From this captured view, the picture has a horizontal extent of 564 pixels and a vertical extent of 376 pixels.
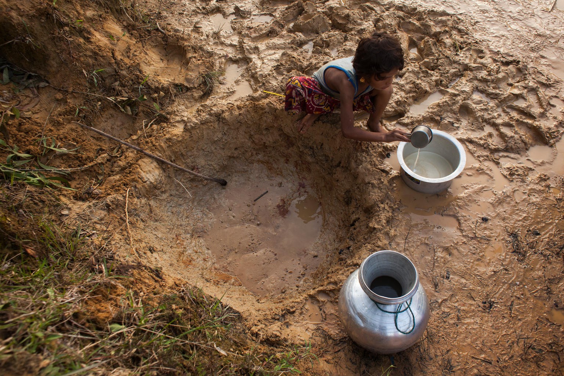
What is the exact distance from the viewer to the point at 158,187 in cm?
301

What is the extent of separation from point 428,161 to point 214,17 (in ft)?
10.7

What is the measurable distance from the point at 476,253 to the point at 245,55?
3.09 m

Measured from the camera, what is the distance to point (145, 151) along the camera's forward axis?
295 centimetres

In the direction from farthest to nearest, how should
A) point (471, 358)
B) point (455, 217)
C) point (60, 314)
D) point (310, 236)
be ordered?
point (310, 236), point (455, 217), point (471, 358), point (60, 314)

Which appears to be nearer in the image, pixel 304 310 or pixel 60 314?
pixel 60 314

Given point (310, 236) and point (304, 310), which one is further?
point (310, 236)

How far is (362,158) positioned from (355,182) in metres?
0.24

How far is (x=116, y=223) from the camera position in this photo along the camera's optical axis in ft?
8.03

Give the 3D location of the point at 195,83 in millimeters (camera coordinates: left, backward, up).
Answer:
(951, -3385, 1144)

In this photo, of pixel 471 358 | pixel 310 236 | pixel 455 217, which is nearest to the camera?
pixel 471 358

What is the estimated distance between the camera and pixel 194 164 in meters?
3.29

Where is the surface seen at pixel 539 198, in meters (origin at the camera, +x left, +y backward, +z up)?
(-2.22, -2.66, -0.09)

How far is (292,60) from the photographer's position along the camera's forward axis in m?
3.46

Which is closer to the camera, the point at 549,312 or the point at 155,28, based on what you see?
the point at 549,312

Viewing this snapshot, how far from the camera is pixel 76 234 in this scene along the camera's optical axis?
6.97 ft

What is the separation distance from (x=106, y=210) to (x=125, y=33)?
2135 mm

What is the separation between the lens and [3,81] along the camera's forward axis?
9.17 feet

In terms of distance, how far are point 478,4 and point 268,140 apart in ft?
11.2

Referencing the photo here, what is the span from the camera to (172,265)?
2672 mm

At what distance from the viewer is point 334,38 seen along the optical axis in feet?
12.0

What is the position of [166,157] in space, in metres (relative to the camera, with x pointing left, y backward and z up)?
(1.16, -3.10, 0.30)

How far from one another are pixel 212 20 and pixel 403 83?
8.47 ft
